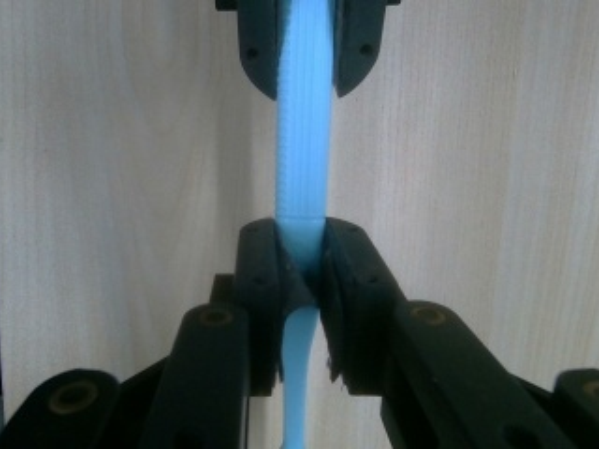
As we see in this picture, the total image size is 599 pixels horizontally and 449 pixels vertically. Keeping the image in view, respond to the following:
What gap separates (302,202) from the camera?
8.9 centimetres

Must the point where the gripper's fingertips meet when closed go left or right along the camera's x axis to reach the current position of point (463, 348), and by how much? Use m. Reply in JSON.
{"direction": "right", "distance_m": 0.026}

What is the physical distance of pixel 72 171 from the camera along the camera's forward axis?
0.140 m

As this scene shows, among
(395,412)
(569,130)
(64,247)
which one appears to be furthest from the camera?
(569,130)

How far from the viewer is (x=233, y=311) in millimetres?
69

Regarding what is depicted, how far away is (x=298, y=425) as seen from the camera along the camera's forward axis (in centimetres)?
11.3

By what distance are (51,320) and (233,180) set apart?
0.090m

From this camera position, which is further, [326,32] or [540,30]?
[540,30]

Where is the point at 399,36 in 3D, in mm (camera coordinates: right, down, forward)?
(36, -68, 150)

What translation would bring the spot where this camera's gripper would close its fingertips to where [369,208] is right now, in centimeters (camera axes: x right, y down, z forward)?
(2.9, -1.3, 4.9)

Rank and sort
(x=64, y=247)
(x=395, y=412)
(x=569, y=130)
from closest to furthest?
(x=395, y=412), (x=64, y=247), (x=569, y=130)

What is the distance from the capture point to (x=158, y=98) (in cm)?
14.0

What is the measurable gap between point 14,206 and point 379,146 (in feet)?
0.450

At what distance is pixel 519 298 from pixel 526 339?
2.0 cm

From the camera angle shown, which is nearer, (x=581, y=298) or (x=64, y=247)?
(x=64, y=247)

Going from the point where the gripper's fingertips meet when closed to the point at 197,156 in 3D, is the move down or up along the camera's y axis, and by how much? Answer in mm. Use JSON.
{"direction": "up", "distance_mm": 31}

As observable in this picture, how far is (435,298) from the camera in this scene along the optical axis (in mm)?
174

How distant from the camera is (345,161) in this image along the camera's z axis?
156 millimetres

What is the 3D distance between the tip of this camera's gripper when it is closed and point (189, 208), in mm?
56

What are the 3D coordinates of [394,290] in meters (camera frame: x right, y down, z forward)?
(0.017, 0.012, 0.074)

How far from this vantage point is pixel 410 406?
6.5 centimetres

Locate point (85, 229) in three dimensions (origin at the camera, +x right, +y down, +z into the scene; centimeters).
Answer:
(-8.0, 0.2, 14.5)

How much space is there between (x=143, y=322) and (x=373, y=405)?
0.341 ft

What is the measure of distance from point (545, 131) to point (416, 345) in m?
0.140

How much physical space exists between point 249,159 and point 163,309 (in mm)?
68

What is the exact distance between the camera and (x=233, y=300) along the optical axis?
0.072 meters

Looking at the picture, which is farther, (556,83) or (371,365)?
(556,83)
